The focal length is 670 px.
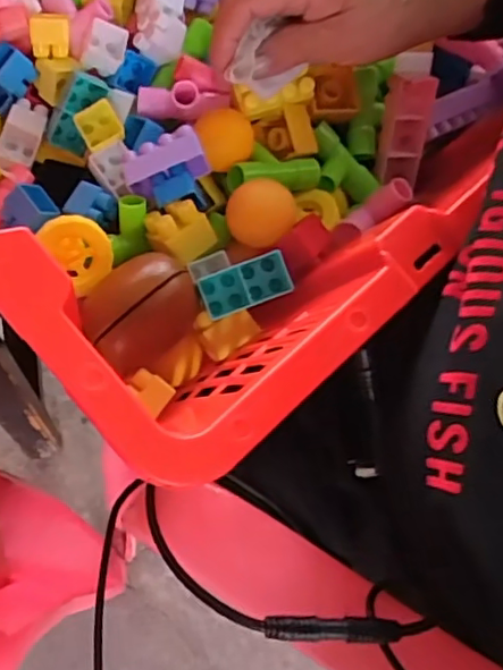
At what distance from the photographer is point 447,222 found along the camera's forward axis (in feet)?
1.067

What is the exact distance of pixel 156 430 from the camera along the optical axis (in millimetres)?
258

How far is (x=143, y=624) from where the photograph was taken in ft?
2.805

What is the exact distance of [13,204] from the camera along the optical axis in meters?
0.366

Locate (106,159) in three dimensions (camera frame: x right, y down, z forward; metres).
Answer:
(-0.093, -0.110, 0.403)

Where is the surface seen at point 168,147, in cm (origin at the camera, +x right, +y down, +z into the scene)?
(-4.9, -10.5, 36.8)

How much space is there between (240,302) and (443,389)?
12.6 centimetres

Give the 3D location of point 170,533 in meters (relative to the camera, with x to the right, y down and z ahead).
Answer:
(-0.043, 0.099, 0.334)

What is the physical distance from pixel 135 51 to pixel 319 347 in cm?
24.0

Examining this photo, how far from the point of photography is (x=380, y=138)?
439mm

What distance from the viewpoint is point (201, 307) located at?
370 millimetres

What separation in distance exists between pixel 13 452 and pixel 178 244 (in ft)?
2.126

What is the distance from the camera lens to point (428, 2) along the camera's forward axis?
0.374 m

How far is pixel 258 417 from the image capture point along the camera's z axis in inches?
10.72

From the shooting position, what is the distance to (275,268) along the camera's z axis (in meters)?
0.370

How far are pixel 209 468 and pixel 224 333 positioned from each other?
0.402 ft
